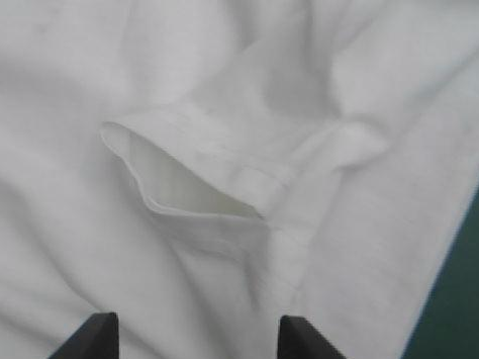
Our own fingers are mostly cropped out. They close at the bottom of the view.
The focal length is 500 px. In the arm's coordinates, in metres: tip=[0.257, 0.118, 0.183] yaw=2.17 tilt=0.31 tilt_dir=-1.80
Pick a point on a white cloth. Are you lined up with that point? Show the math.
White cloth: at (304, 144)
Going straight down, the gripper lands at: (242, 263)
Error right in the picture ~ 0.024 m
Error up in the picture ~ 0.053 m
Picture right, in the arm's axes = (cos(yaw), sin(yaw)) = (cos(2.17), sin(2.17)) = (-0.564, 0.826)
Picture up, in the arm's axes = (-sin(yaw), cos(yaw)) = (-0.826, -0.564)
Move = error right * picture right + error up * picture up = 0.024 * (-0.564, 0.826) + 0.053 * (-0.826, -0.564) = (-0.057, -0.010) m
Target = tip + move = (0.257, 0.118) + (-0.057, -0.010) = (0.200, 0.108) m
Length of the move = sqrt((-0.057)**2 + (-0.010)**2) = 0.058 m
Lined up (within 0.02 m)? 0.058 >= 0.02, so no
